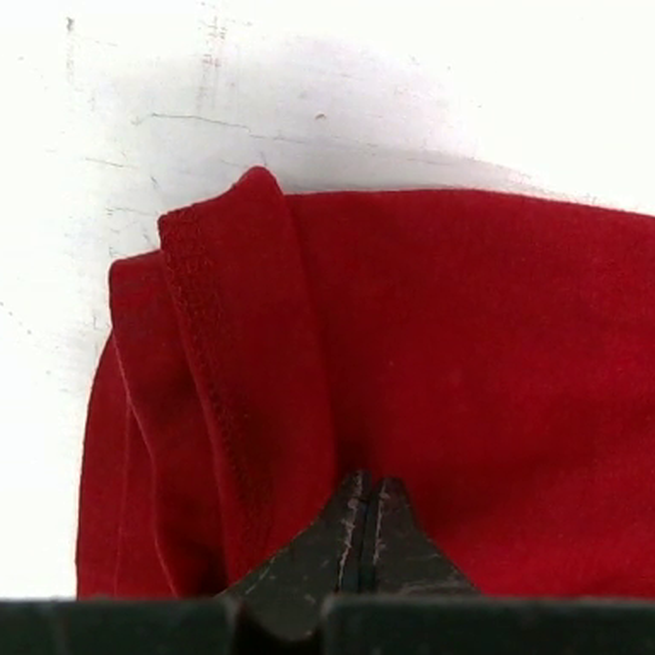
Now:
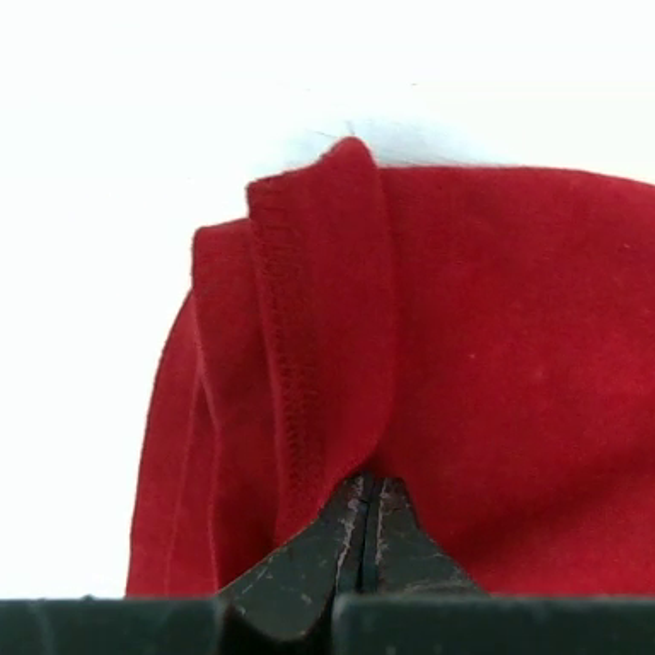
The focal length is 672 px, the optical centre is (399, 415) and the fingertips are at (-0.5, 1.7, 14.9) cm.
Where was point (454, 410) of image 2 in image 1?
[371, 421]
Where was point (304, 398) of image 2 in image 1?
[238, 421]
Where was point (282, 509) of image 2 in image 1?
[230, 528]
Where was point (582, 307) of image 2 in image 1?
[489, 317]
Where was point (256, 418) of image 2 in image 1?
[190, 442]
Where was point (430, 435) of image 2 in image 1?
[356, 441]
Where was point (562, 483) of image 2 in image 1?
[484, 480]
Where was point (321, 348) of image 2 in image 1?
[246, 371]
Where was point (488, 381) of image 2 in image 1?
[407, 389]
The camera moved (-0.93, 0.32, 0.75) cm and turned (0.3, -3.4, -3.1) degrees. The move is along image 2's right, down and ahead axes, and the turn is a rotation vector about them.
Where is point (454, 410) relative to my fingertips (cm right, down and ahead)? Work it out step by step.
In image 1: (371, 421)
Lens distortion: small
With the camera's turn undone = (371, 421) rotated by (-0.3, 3.4, 3.1) degrees = (410, 424)
Disparity in x = 410 − 454 = -44 px
Pixels from centre = 410 − 399 = 11 px
Depth = (focal length × move right − pixels from centre × move ahead) / disparity = (672 × (-0.93) − 11 × 0.75) / (-44) = (-624.96 − 8.25) / (-44) = -633.21 / (-44) = 14.4 cm
Right of the camera = (x − centre x) × depth / focal length = (454 − 399) × 14.4 / 672 = 1.2 cm
Down from the camera = (y − centre y) × depth / focal length = (410 − 415) × 14.4 / 672 = -0.1 cm
Offset = (right, down, depth) − fingertips = (1.2, -0.1, 14.4) − (-0.5, 1.7, 14.9) = (1.7, -1.8, -0.5) cm
Between the fingers? maybe
